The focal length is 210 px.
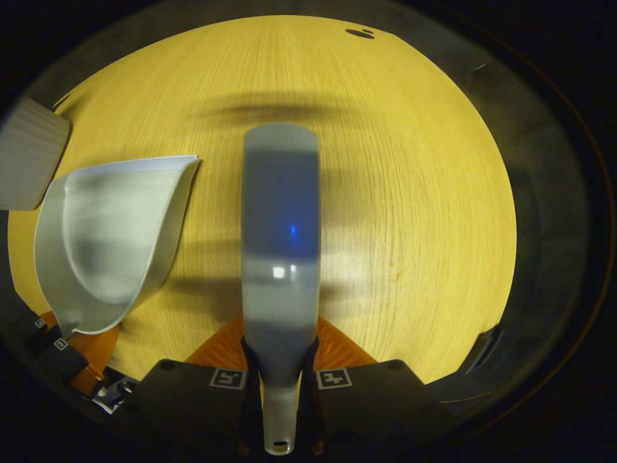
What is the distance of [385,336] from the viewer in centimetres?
14.5

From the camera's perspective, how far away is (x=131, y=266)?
0.116 m

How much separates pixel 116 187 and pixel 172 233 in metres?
0.086

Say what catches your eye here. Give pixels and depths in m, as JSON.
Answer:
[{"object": "desktop", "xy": [410, 161], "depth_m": 0.154}, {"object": "dustpan", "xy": [108, 238], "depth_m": 0.112}]

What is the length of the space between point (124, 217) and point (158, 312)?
0.094 metres

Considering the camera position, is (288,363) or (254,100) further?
(254,100)

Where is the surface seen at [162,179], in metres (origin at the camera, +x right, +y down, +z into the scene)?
(-0.109, -0.047, 0.124)

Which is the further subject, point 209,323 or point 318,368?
point 209,323

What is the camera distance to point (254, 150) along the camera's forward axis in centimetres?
9.3

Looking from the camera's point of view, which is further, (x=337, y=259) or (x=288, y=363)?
(x=337, y=259)

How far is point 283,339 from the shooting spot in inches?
3.62

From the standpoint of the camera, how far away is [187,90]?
13.2 cm

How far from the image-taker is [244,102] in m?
0.139

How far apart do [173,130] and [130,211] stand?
0.088 metres

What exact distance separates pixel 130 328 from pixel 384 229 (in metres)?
0.243

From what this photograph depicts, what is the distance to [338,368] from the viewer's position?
7.7 cm

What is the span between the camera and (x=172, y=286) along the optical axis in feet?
0.408

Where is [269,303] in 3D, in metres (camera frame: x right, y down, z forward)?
(-0.018, 0.039, 0.092)
